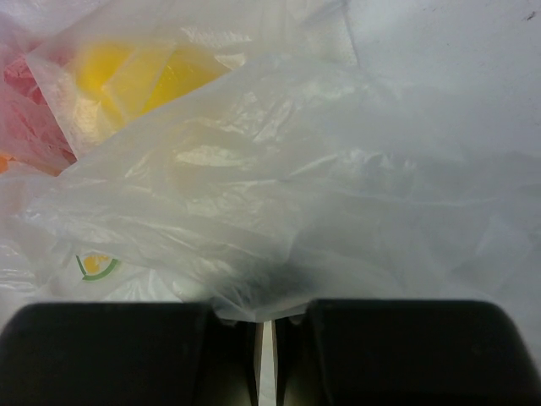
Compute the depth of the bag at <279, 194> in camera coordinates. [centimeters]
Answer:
17.2 cm.
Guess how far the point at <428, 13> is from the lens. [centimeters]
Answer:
14.0 cm.
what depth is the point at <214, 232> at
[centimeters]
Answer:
18.5 cm.
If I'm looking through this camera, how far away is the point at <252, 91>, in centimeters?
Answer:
17.0 cm.
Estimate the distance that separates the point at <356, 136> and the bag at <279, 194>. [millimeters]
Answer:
47 mm.
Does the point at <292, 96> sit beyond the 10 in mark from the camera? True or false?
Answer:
False.
